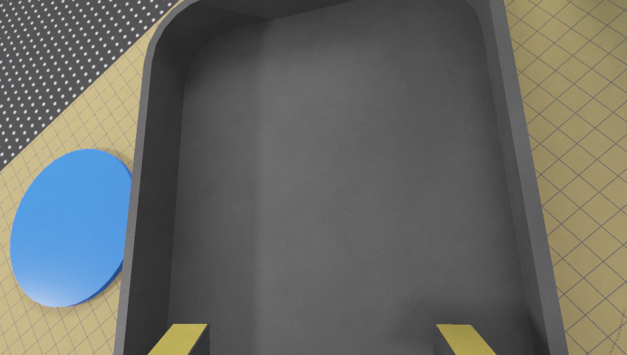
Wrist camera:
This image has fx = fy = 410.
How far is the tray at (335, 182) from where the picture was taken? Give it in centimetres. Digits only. 21.4
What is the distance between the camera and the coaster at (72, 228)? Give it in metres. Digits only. 0.260
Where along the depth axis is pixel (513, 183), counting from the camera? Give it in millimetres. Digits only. 173
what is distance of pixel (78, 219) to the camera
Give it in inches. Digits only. 10.3
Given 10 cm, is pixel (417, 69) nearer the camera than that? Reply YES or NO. NO
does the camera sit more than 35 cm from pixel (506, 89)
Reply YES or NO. NO
